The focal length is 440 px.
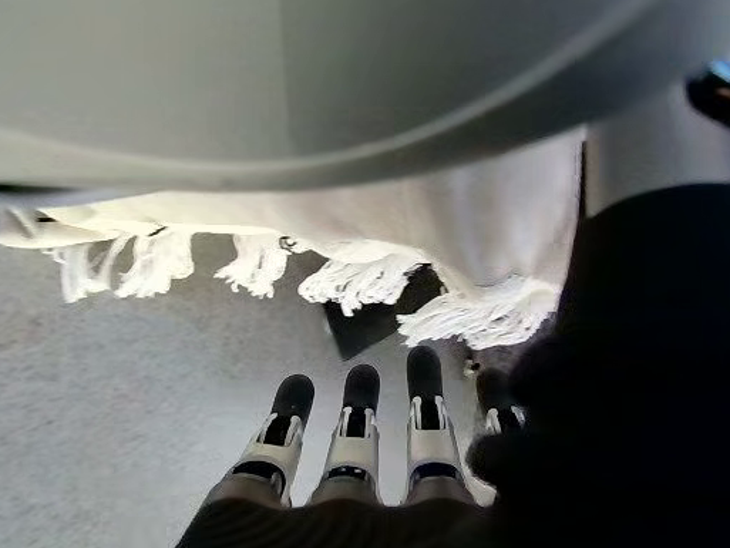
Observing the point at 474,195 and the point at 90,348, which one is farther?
the point at 90,348

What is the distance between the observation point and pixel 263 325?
454mm

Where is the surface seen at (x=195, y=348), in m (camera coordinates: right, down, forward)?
(-0.148, 0.065, 0.395)

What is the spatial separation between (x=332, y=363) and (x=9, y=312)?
1.048ft

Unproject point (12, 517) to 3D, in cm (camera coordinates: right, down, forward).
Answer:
(-23.0, 15.9, 29.9)

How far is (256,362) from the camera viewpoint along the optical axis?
17.72 inches

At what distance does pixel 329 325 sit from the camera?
0.530 meters

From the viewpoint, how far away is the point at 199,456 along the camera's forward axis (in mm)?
407

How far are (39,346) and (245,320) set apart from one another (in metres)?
0.164

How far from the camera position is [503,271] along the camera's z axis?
0.171 m

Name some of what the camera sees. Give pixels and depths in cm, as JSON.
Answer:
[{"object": "fringe", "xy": [352, 274], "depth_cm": 25.0}]

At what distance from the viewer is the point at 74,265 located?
0.312m

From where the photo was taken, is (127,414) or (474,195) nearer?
(474,195)

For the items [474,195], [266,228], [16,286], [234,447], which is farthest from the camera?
[234,447]

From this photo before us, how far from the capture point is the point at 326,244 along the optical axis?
21.2 centimetres

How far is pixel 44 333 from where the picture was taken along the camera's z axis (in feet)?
1.007

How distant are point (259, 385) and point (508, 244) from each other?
14.03 inches

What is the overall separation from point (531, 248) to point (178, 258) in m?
0.261
